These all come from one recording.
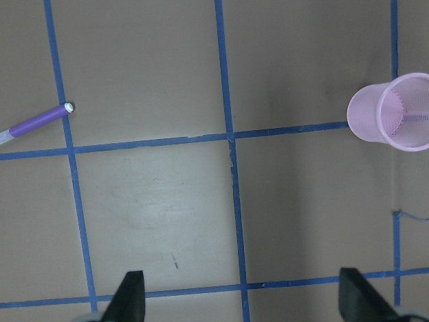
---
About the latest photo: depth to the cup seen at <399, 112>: 46.1 cm
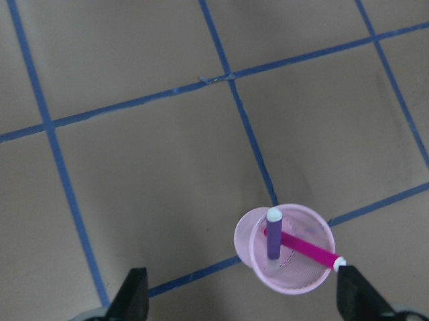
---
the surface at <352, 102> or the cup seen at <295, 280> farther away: The surface at <352, 102>
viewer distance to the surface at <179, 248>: 39.2 cm
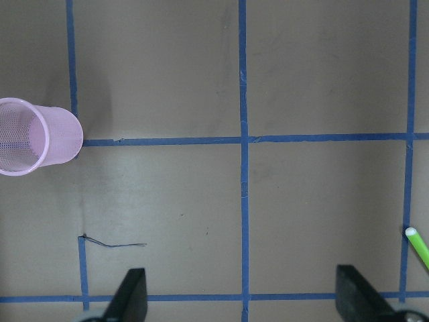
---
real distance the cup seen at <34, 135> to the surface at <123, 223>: 18.2 cm
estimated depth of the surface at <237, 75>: 44.3 cm
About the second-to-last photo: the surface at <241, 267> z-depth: 39.8 cm
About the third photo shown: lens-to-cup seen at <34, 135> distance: 45.2 cm
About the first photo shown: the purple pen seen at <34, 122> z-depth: 45.9 cm
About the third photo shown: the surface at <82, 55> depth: 44.4 cm
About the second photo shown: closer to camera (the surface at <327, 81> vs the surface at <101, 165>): The surface at <101, 165>
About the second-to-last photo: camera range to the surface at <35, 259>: 36.7 cm
